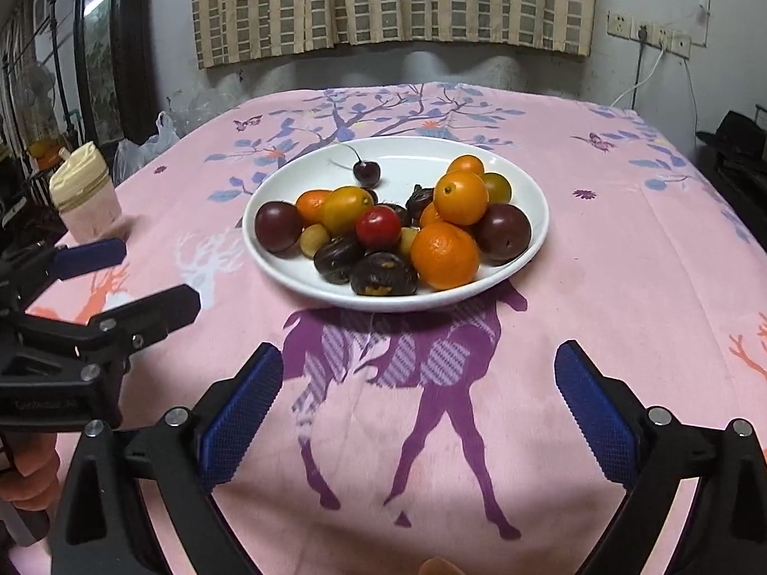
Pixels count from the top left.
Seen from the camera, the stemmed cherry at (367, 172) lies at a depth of 13 inches.
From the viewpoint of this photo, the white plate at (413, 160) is 15 inches away.
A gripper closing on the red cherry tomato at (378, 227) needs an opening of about 1 inch.
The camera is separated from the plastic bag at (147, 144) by 38 inches.
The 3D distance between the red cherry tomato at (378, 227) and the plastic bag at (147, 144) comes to 52 inches.
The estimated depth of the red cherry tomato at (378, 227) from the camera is 9 inches.
